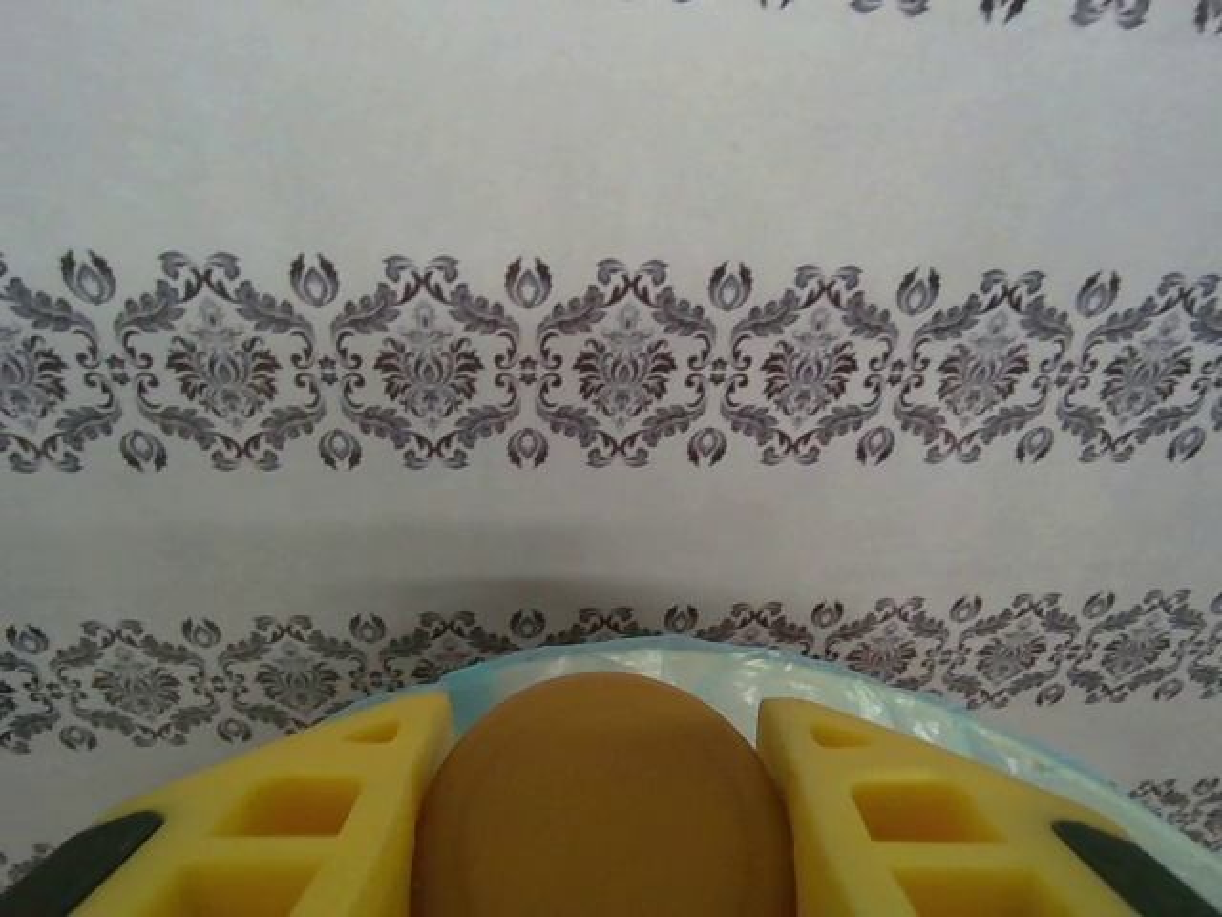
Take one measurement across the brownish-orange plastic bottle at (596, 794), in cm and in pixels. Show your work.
Real span ≈ 3.6 cm
Edges: (426, 794), (778, 794)
Span in the image = 778 − 426 = 352 px
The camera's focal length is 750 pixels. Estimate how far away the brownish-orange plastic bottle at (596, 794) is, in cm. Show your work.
Distance from the camera = focal length × real span / span in the image = 750 × 3.6 / 352 = 7.7 cm
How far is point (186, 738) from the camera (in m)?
0.30
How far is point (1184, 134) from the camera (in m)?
0.21
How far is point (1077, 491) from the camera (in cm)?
27.9
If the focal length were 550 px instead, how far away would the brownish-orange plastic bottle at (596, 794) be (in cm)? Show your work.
Distance from the camera = focal length × real span / span in the image = 550 × 3.6 / 352 = 5.6 cm
